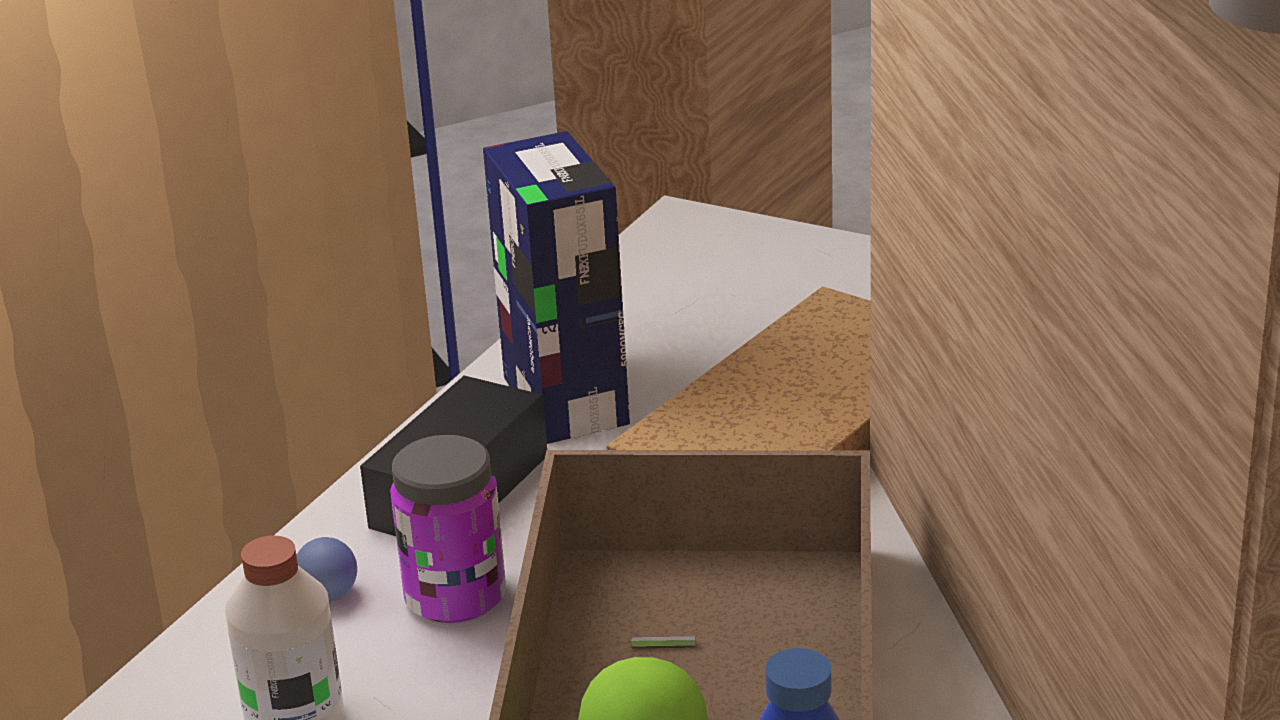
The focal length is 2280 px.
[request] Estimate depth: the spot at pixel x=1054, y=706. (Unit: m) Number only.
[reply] 1.21
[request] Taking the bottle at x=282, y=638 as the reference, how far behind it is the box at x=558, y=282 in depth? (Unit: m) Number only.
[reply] 0.25
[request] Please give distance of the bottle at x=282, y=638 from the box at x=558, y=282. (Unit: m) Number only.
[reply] 0.35
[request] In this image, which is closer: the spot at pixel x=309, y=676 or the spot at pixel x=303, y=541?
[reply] spot at pixel x=309, y=676
